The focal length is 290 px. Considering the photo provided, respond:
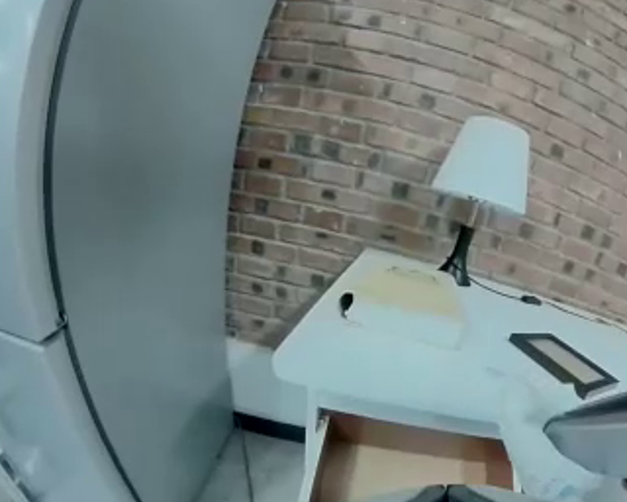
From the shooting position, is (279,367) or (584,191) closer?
(279,367)

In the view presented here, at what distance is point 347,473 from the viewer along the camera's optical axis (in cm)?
37.2

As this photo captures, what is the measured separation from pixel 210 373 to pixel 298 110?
2.444ft

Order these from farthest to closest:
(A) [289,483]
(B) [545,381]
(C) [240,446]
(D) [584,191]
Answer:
(C) [240,446] → (A) [289,483] → (D) [584,191] → (B) [545,381]

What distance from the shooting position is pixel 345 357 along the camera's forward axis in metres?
0.290

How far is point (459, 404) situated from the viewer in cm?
22.3

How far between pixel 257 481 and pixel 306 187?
892mm

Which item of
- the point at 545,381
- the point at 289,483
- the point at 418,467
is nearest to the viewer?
the point at 545,381

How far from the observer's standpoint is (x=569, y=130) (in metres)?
0.609

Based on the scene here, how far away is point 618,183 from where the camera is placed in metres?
0.574

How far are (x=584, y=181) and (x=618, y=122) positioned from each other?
0.690ft

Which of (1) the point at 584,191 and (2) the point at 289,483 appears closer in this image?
(1) the point at 584,191

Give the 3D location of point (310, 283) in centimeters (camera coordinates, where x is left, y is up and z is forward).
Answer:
(1.0, -9.1, 89.3)

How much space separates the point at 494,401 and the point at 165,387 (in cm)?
69.3

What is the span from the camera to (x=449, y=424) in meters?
0.283

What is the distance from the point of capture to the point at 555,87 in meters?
0.605

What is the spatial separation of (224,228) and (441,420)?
724 millimetres

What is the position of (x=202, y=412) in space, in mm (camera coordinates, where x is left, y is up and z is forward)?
(351, -433, 816)

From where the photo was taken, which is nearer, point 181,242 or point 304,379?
point 304,379

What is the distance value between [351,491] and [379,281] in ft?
1.042

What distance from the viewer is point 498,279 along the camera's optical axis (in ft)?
2.393

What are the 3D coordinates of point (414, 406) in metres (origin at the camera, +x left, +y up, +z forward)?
(-0.084, -0.139, 0.232)

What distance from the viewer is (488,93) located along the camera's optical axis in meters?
0.666
